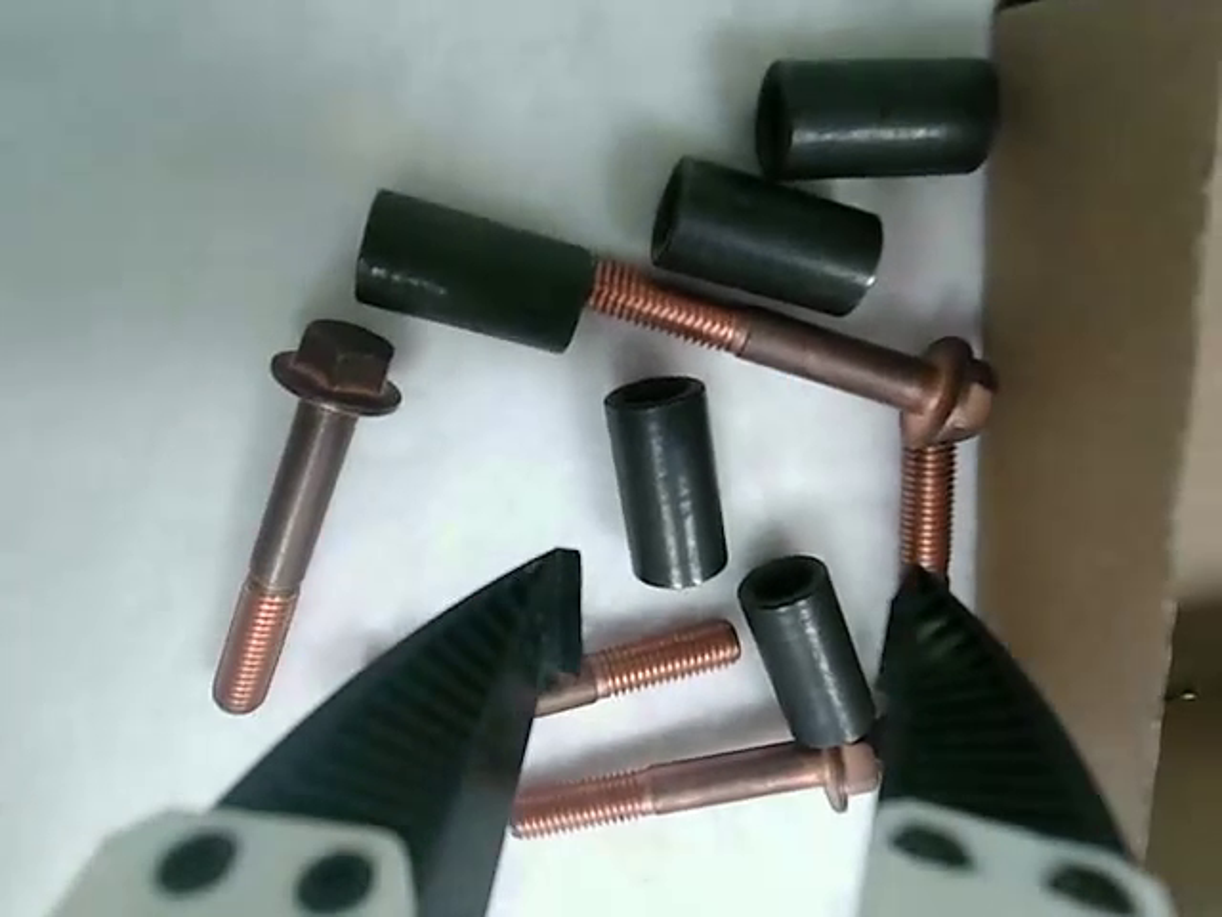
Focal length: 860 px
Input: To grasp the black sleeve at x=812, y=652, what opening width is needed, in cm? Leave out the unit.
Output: 1.7
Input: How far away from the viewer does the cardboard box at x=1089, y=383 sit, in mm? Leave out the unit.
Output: 139
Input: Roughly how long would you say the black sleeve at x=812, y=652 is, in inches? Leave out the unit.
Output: 1.5
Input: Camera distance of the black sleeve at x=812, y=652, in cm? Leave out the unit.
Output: 16.1
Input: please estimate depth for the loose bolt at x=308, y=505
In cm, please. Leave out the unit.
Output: 14.3
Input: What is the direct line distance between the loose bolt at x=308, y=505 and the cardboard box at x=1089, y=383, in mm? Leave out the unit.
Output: 129
